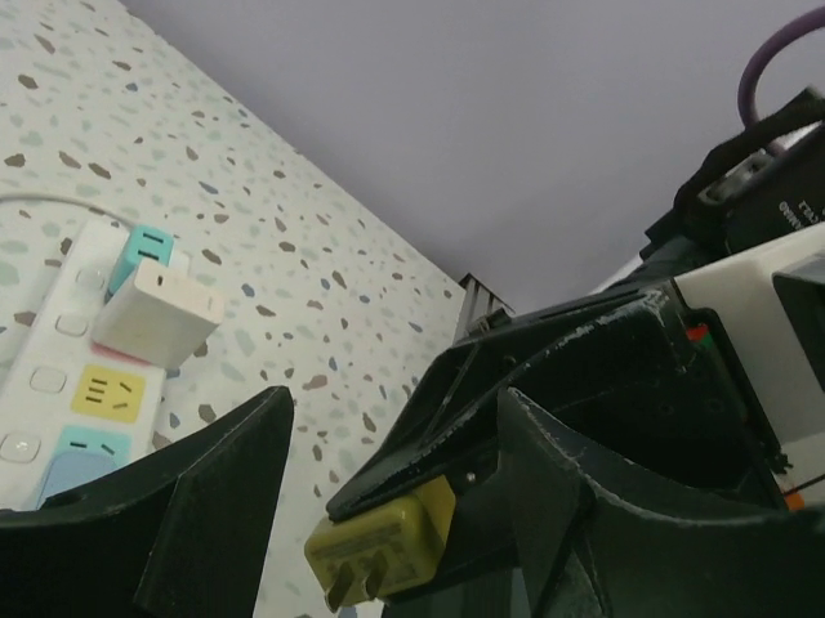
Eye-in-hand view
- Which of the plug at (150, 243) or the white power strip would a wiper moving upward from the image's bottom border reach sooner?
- the white power strip
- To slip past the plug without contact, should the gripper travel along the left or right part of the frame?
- right
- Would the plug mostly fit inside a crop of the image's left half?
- yes
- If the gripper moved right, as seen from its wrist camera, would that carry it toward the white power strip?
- no
